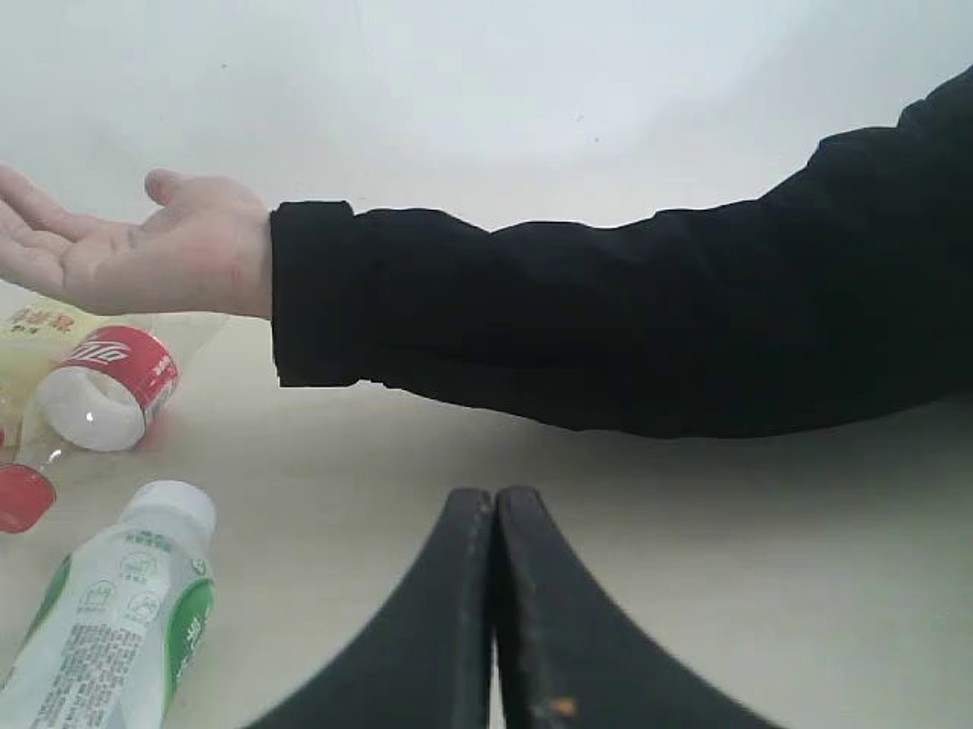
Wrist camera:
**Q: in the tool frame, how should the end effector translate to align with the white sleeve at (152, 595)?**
No white sleeve in view, so I can't say.

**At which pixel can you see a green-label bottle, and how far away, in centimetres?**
(113, 621), 26.5 centimeters

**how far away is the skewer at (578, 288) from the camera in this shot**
This image doesn't seem to have a skewer in it.

